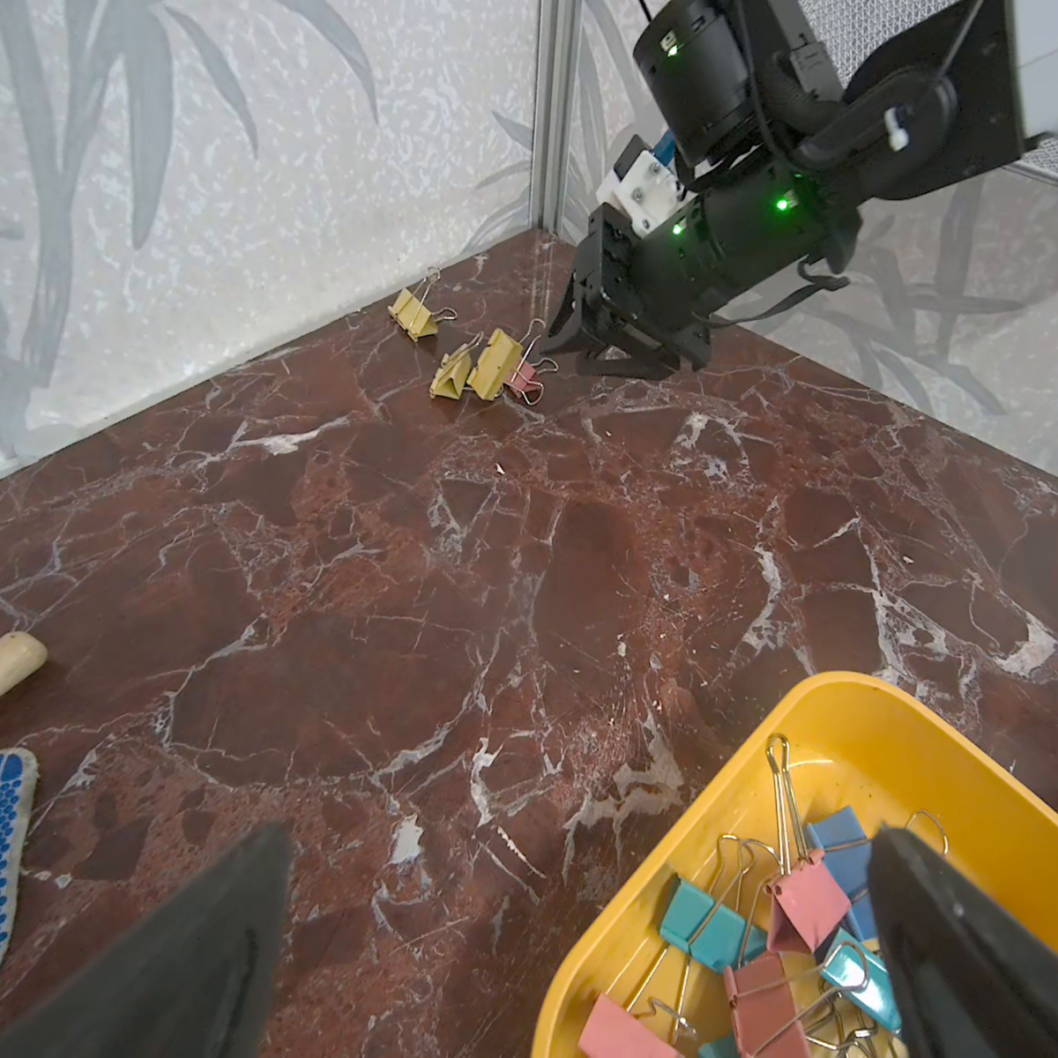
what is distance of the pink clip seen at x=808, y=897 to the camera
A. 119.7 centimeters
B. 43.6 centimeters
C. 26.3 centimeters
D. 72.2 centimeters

C. 26.3 centimeters

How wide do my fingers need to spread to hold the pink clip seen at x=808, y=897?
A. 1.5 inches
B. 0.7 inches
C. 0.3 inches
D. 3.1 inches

A. 1.5 inches

